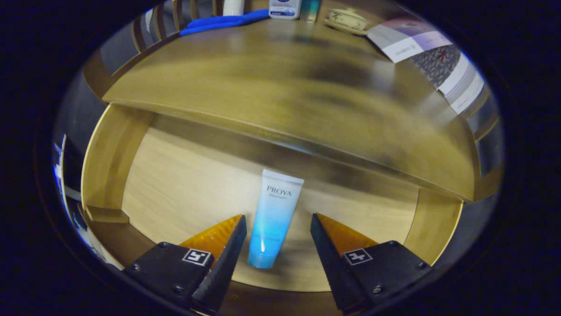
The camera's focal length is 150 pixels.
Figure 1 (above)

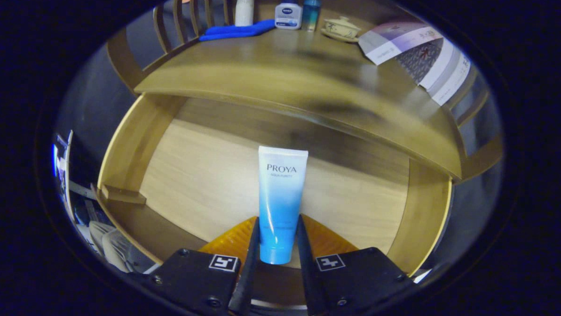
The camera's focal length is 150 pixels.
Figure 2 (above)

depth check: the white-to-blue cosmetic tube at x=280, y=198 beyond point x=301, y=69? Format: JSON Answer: {"value": false}
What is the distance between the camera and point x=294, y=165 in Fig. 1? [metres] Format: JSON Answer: {"value_m": 0.176}
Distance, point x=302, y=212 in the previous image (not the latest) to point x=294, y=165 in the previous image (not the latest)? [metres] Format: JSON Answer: {"value_m": 0.063}
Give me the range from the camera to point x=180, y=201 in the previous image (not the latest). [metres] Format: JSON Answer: {"value_m": 0.152}
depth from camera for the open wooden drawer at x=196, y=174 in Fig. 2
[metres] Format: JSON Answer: {"value_m": 0.205}
